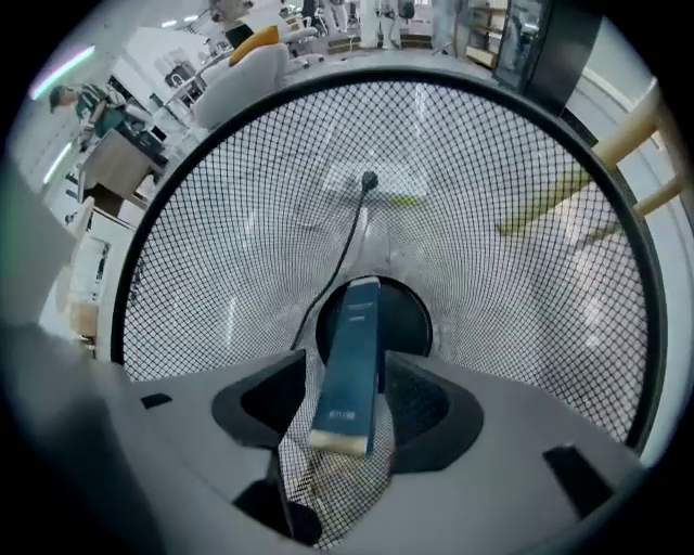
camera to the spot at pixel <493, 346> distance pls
Around 0.205 meters.

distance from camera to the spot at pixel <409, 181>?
Around 0.297 meters.

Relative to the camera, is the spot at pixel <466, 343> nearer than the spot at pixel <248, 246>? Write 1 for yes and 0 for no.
1

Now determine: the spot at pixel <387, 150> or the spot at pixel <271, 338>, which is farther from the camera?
The spot at pixel <387, 150>.

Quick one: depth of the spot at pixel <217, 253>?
Around 0.392 meters.

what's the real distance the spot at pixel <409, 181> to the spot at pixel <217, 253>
Around 0.517 meters.

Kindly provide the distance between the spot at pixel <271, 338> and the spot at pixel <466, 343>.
Around 0.362 meters.

